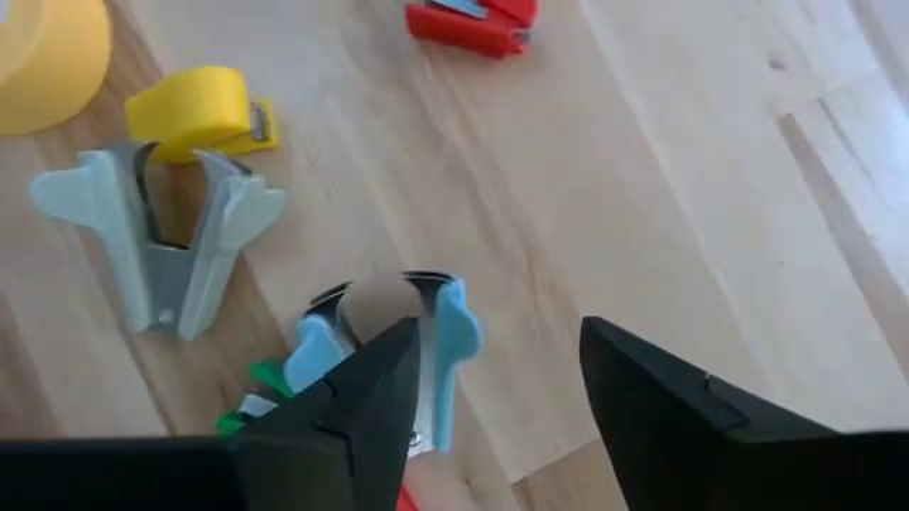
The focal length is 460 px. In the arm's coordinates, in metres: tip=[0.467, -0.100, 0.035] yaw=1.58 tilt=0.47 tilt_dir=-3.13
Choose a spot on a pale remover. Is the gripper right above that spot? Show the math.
Pale remover: at (162, 243)
Where the gripper would land: (498, 325)
Gap right in the image: about -0.098 m
Gap up in the image: about 0.024 m
Image right, in the arm's axes = (cos(yaw), sin(yaw)) = (cos(1.58), sin(1.58)) = (-0.009, 1.000)
Image up, in the arm's axes = (-sin(yaw), cos(yaw)) = (-1.000, -0.009)
Move = gap right * image right + gap up * image up = -0.098 * (-0.009, 1.000) + 0.024 * (-1.000, -0.009) = (-0.023, -0.098) m
Goal = tip + move = (0.467, -0.100) + (-0.023, -0.098) = (0.444, -0.198) m
Distance to move = sqrt((-0.023)^2 + (-0.098)^2) = 0.101 m
Lined up (within 0.02 m)? 0.101 >= 0.02, so no
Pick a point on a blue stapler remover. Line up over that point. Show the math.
Blue stapler remover: at (453, 334)
Where the gripper would land: (498, 325)
Gap right in the image: about -0.014 m
Gap up in the image: about -0.002 m
Image right, in the arm's axes = (cos(yaw), sin(yaw)) = (cos(1.58), sin(1.58)) = (-0.009, 1.000)
Image up, in the arm's axes = (-sin(yaw), cos(yaw)) = (-1.000, -0.009)
Move = gap right * image right + gap up * image up = -0.014 * (-0.009, 1.000) + (-0.002) * (-1.000, -0.009) = (0.002, -0.014) m
Goal = tip + move = (0.467, -0.100) + (0.002, -0.014) = (0.469, -0.114) m
Distance to move = sqrt(0.002^2 + (-0.014)^2) = 0.014 m
Lined up to begin with (within 0.02 m)? 0.014 < 0.02, so yes
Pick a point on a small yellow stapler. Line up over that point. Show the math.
Small yellow stapler: at (199, 117)
Where the gripper would land: (498, 325)
Gap right in the image: about -0.083 m
Gap up in the image: about 0.058 m
Image right, in the arm's axes = (cos(yaw), sin(yaw)) = (cos(1.58), sin(1.58)) = (-0.009, 1.000)
Image up, in the arm's axes = (-sin(yaw), cos(yaw)) = (-1.000, -0.009)
Move = gap right * image right + gap up * image up = -0.083 * (-0.009, 1.000) + 0.058 * (-1.000, -0.009) = (-0.057, -0.084) m
Goal = tip + move = (0.467, -0.100) + (-0.057, -0.084) = (0.410, -0.184) m
Distance to move = sqrt((-0.057)^2 + (-0.084)^2) = 0.102 m
Lined up to begin with (within 0.02 m)? 0.102 >= 0.02, so no
